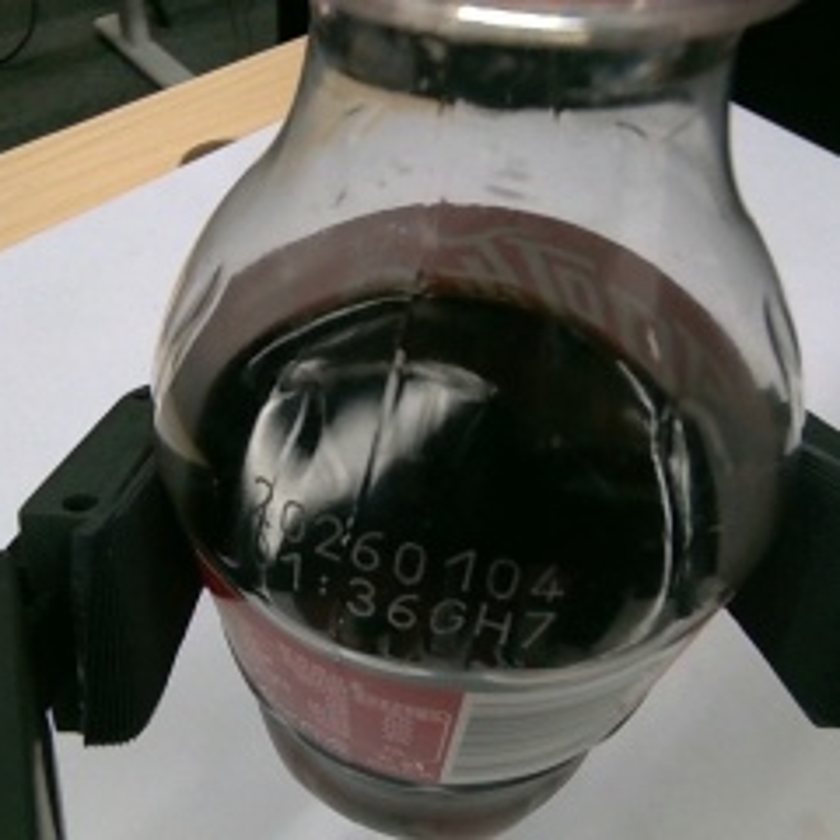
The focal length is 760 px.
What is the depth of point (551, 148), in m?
0.063
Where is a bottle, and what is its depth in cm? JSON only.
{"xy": [481, 418], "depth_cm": 6.6}
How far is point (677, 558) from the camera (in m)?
0.071
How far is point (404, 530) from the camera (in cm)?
6.8
